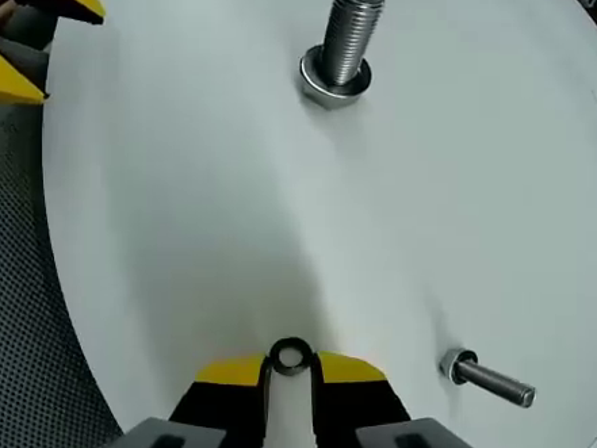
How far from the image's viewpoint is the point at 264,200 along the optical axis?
0.447ft

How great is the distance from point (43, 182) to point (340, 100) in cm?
18.7

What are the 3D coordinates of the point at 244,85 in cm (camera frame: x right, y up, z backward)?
(-2.9, 7.8, -14.6)

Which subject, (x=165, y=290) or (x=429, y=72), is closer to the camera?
(x=165, y=290)

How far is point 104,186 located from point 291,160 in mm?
104

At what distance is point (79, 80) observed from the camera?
0.460ft

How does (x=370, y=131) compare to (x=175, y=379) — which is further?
(x=370, y=131)

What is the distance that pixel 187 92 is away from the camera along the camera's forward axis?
14.3 centimetres

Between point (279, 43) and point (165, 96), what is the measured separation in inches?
3.02

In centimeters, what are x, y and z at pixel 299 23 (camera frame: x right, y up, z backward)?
(0.3, 13.4, -15.7)

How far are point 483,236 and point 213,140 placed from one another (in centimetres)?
16.2

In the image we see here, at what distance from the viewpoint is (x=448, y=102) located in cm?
15.6

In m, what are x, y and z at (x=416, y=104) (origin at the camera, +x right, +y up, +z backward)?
(0.073, 0.072, -0.153)

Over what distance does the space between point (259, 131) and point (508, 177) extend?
6.39 inches

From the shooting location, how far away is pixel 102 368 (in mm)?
115

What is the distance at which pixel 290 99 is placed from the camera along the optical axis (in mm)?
146

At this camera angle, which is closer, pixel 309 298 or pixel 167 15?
pixel 309 298

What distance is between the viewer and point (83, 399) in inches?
4.43

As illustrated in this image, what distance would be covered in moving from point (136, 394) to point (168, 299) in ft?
0.199

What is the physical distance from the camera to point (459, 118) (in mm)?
155

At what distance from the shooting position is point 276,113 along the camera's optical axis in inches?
5.67
